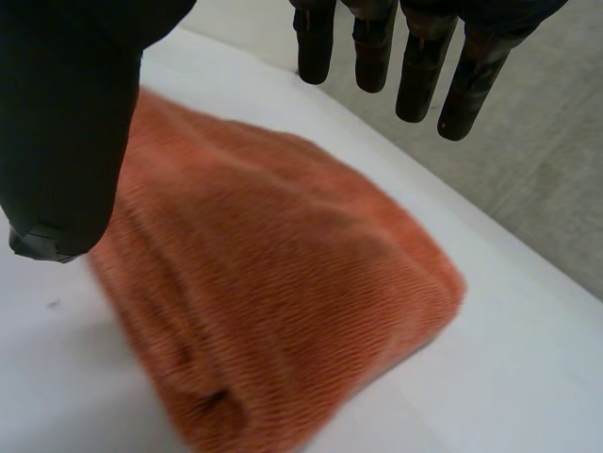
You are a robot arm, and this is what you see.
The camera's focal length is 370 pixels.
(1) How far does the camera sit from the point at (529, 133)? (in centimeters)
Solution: 61.8 cm
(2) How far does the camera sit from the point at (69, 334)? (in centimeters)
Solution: 15.6 cm
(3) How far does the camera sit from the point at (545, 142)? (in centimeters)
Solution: 60.3 cm
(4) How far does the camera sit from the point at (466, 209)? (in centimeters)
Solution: 61.5 cm
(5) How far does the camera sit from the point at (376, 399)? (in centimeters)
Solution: 18.8 cm
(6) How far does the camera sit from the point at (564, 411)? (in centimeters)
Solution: 25.8 cm
